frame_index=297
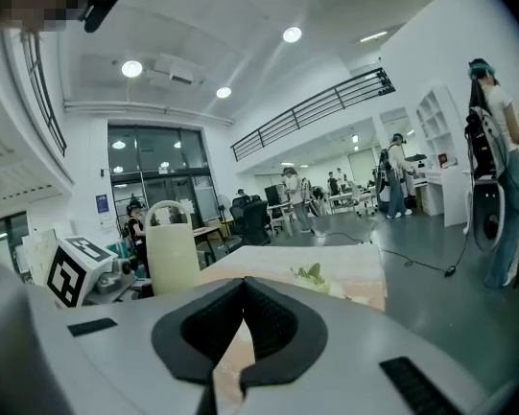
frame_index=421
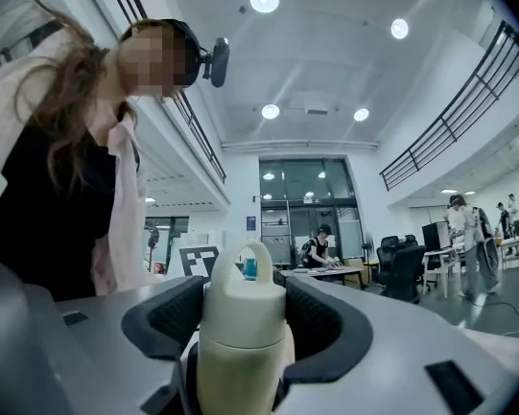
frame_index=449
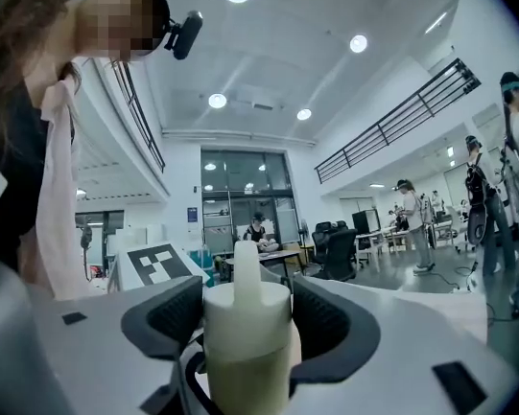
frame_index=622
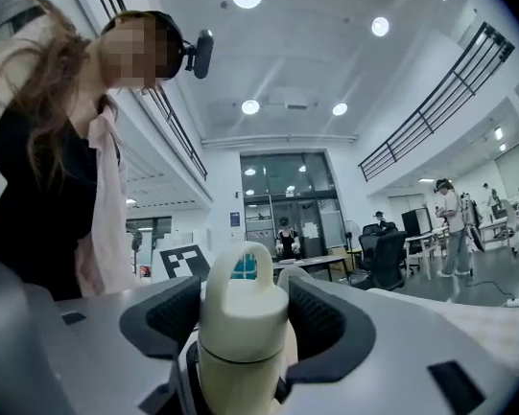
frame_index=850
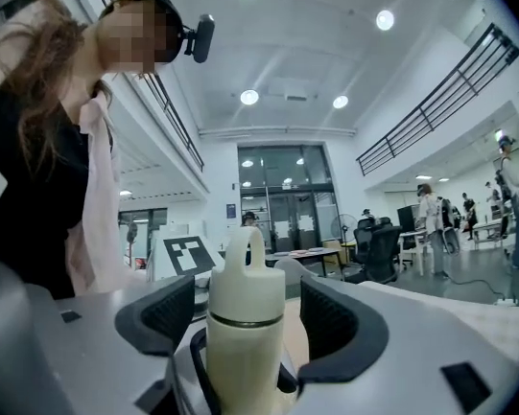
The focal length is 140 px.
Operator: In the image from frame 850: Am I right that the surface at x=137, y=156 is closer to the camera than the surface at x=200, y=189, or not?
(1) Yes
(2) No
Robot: (1)
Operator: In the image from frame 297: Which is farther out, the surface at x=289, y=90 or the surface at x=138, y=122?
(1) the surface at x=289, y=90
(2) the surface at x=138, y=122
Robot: (1)
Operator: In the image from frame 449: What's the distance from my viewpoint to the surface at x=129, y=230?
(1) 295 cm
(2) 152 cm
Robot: (1)
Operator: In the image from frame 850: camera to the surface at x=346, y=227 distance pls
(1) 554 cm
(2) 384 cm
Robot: (2)
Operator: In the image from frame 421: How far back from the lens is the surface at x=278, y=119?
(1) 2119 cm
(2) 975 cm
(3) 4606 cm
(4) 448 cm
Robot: (4)
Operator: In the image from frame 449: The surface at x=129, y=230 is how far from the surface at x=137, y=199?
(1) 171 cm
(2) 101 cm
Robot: (2)
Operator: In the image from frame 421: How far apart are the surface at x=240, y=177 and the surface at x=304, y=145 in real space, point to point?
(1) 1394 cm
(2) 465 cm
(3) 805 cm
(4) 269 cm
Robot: (4)
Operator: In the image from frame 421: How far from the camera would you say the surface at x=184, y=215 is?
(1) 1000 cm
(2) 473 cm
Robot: (2)
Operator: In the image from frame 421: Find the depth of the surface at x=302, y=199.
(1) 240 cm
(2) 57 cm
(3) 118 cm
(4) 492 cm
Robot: (4)
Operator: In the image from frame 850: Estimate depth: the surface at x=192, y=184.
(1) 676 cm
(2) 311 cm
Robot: (2)
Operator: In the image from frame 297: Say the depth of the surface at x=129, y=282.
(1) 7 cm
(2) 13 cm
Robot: (2)
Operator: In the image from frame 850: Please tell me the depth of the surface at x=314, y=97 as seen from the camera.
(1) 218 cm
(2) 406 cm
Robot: (2)
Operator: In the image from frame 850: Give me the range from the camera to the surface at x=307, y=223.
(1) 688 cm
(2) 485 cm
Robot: (2)
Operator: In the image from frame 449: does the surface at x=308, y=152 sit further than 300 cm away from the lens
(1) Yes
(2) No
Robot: (1)
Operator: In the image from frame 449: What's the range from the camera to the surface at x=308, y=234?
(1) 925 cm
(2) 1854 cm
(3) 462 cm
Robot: (3)
